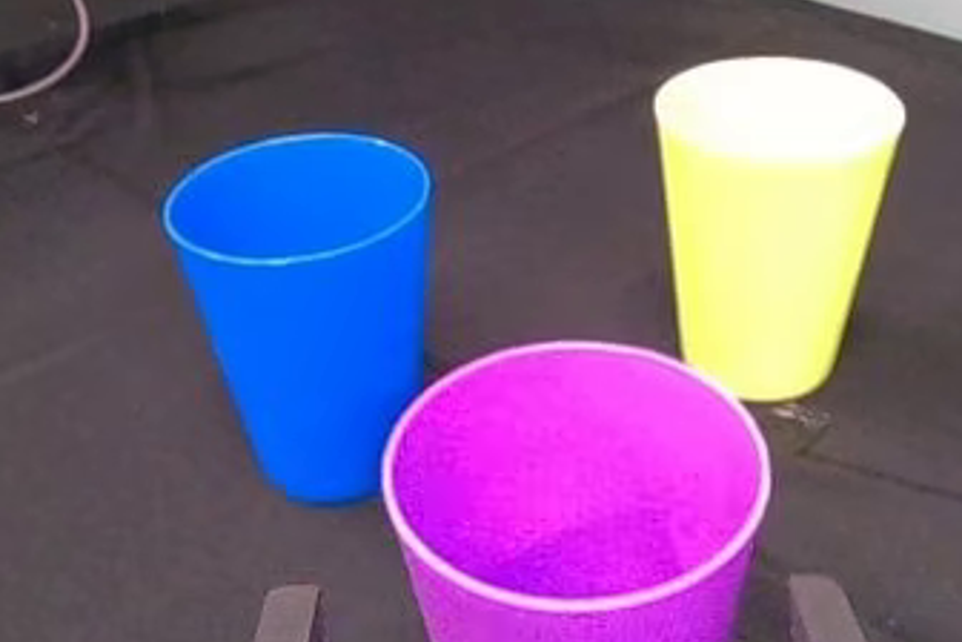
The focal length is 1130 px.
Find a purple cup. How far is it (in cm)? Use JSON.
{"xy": [574, 488], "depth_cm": 22.2}
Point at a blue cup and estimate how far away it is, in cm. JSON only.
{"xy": [302, 230], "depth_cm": 30.6}
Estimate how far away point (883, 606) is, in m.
0.257
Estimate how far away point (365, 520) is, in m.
0.290
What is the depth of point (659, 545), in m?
0.222
